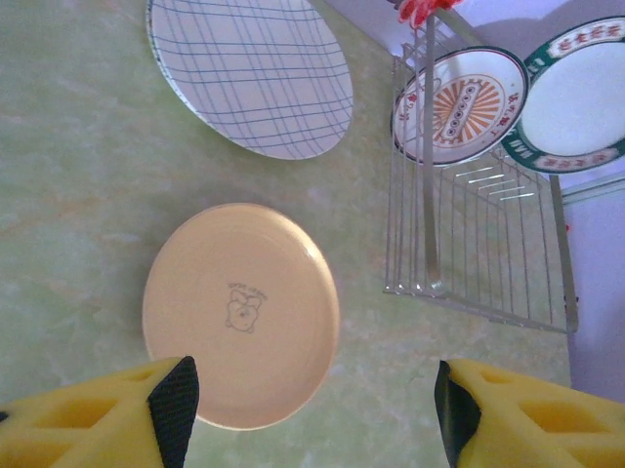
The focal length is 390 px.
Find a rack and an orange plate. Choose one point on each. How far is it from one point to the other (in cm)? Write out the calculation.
Rack: pixel (469, 244), depth ≈ 62.5 cm
Orange plate: pixel (242, 313), depth ≈ 37.2 cm
Offset across the image ≈ 32.9 cm
Depth offset = 62.5 - 37.2 = 25.3 cm
Straight-line distance = √(offset across the image² + depth offset²) = √(32.9² + 25.3²) = 41.5 cm
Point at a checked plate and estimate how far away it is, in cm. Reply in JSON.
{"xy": [252, 73], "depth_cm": 43.2}
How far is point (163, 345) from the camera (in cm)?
31.6
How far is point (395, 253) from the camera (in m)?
0.518
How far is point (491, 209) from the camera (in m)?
0.690
